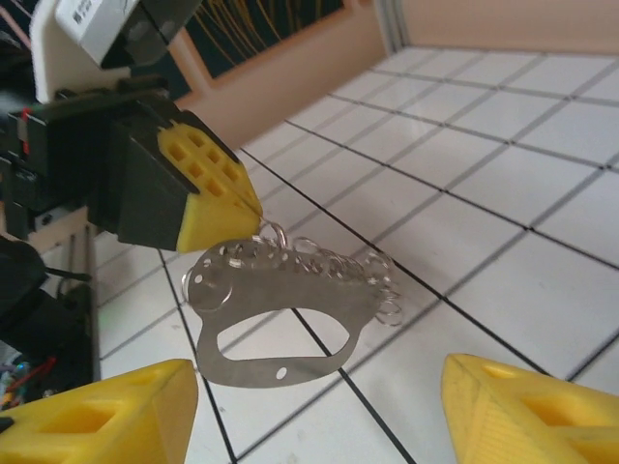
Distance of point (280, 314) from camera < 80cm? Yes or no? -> Yes.
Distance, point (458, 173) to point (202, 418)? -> Around 0.348m.
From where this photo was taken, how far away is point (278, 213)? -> Around 0.493m.
